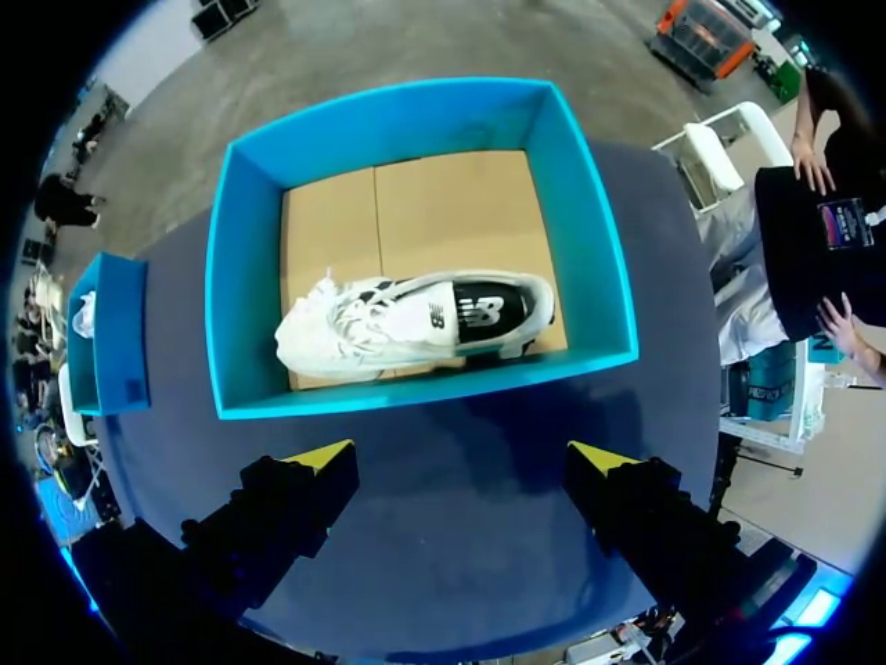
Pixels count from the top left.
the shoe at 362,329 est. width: 7.2cm
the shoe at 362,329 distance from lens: 24.6cm
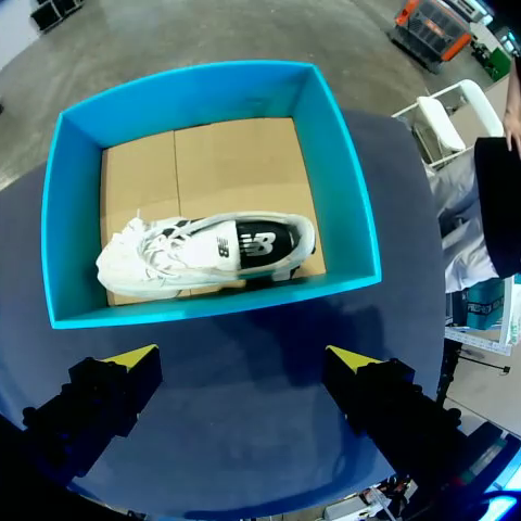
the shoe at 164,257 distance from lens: 24.6cm
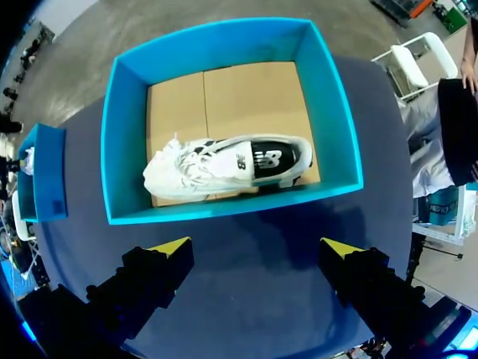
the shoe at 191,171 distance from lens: 24.6cm
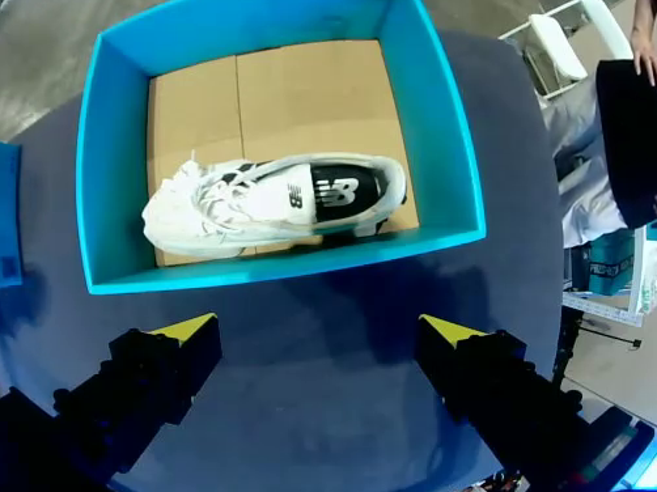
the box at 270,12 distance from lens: 26.0cm
